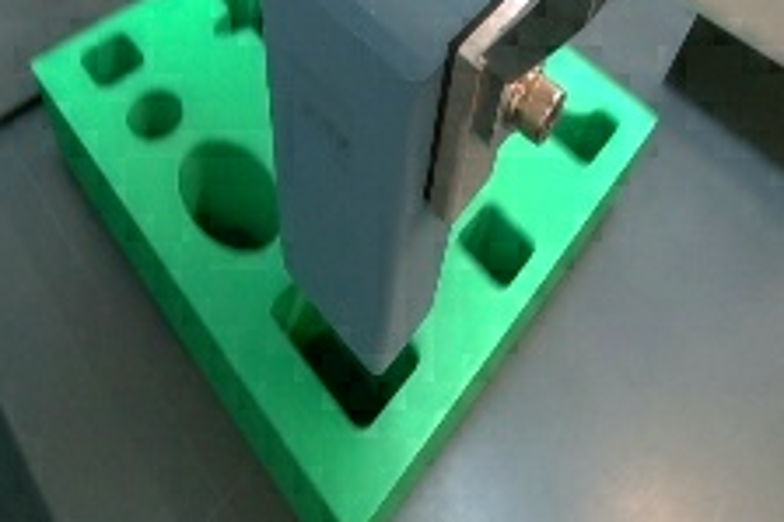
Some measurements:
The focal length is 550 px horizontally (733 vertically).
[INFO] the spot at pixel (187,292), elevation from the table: 4.9 cm
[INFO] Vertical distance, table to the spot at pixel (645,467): 0.0 cm
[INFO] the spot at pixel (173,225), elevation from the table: 4.9 cm
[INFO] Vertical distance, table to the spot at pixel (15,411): 0.0 cm
